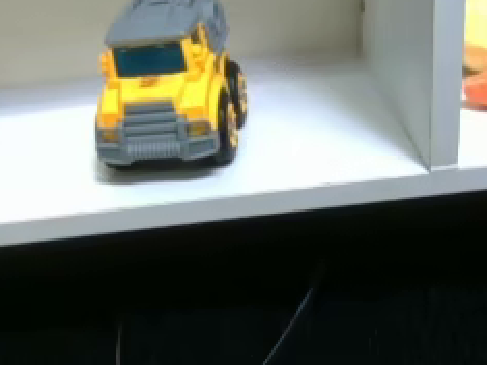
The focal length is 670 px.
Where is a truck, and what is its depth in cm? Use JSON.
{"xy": [173, 108], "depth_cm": 30.1}
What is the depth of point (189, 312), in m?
0.387
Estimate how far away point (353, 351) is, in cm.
34.2
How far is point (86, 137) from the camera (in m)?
0.373
